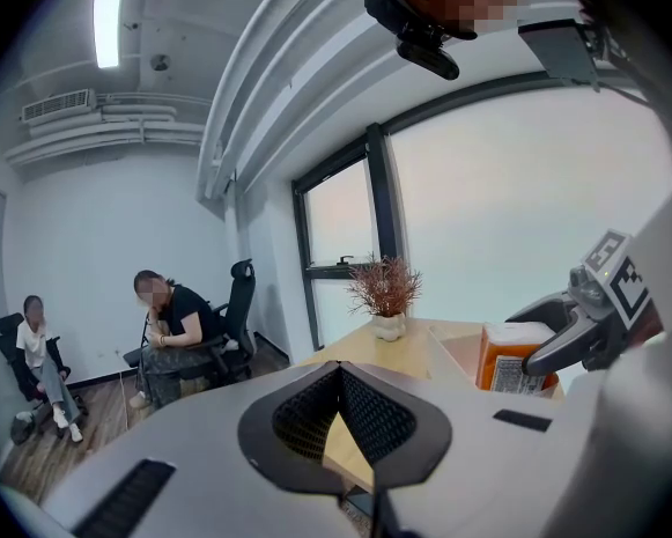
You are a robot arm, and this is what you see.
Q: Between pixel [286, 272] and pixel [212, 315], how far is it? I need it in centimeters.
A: The distance is about 70.1 centimeters.
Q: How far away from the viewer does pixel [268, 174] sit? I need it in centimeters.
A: Pixel [268, 174] sits about 135.1 centimeters away.
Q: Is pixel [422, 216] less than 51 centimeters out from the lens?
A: no
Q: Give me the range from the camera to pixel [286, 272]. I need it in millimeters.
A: Estimated at 1529 millimeters.
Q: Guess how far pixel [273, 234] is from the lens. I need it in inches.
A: Somewhere near 57.2 inches.
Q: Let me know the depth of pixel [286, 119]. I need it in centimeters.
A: Close to 100.2 centimeters.
